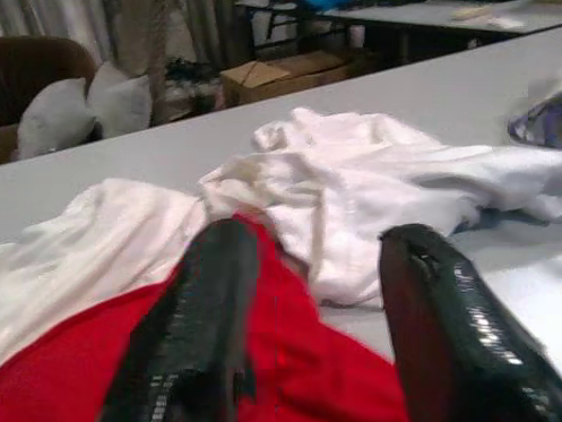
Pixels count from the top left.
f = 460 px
> Are the camera and the spot at pixel <279, 382> less than 15in apart? Format: JSON
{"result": true}
> Tell me the distance from the camera to the spot at pixel <432, 206>. Report lengths in inches. No need to be exact. Format: JSON
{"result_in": 13}
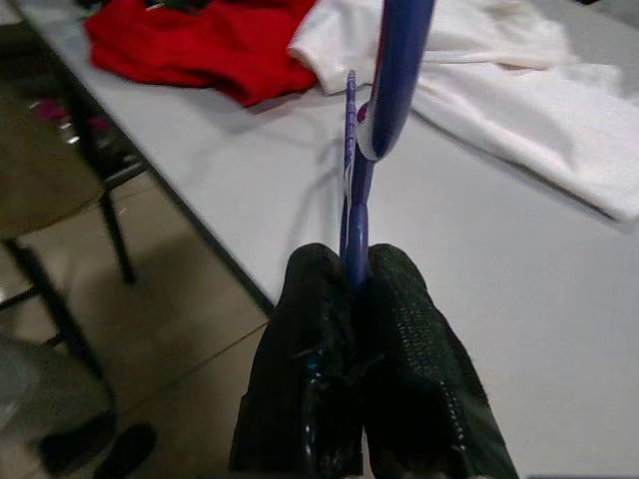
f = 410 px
> Are the camera and the spot at pixel <435, 55> less than 6in apart? Format: JSON
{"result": false}
> Tell me the distance from the camera to the spot at pixel <547, 110>. Report lengths in inches. No need to be exact. Format: JSON
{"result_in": 11}
